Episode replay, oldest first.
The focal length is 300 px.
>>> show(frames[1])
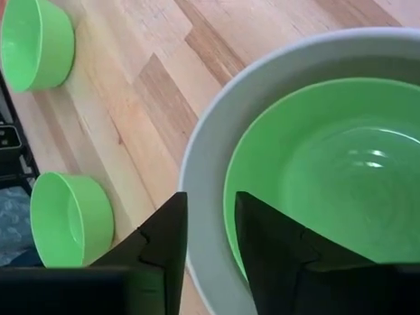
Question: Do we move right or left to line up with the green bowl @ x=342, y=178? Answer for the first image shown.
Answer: Pretty sure it's right.

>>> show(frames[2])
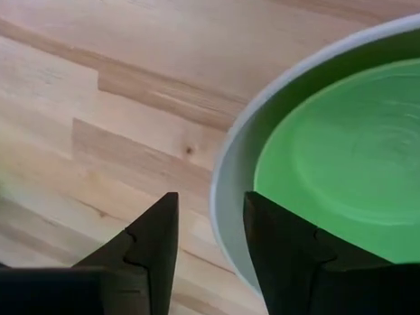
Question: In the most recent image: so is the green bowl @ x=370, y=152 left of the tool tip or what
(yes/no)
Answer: no

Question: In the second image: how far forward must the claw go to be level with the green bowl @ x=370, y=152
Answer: Around 57 millimetres forward.

